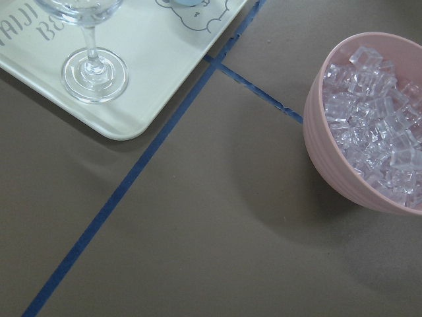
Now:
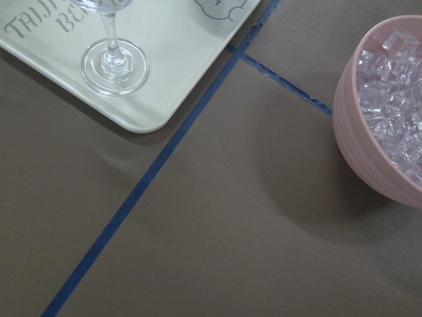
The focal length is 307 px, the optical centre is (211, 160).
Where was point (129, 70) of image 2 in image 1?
[109, 79]
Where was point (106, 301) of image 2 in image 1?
[84, 304]
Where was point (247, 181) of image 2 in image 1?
[223, 186]
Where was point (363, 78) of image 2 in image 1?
[331, 90]
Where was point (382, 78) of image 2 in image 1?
[349, 90]
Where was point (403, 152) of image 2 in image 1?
[367, 160]
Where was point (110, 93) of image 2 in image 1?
[90, 101]
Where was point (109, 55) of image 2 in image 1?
[88, 64]
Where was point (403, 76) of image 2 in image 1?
[368, 88]
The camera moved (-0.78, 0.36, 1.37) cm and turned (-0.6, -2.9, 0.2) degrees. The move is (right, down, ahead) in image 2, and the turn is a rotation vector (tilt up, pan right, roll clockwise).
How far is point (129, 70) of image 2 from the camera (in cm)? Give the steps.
Match in image 1: (109, 79)
Lens distortion: small
Corrected for the turn = (109, 79) rotated by (0.6, 2.9, -0.2) degrees = (125, 77)
Shift in y = 77 − 70 = 7 px, too small to triangulate
Depth by eye ≈ 32.9 cm
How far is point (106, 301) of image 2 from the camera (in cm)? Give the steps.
Match in image 1: (84, 304)
Lens distortion: small
Corrected for the turn = (84, 304) rotated by (0.6, 2.9, -0.2) degrees = (103, 298)
Shift in x = 103 − 106 = -3 px, too small to triangulate
Depth by eye ≈ 26.2 cm
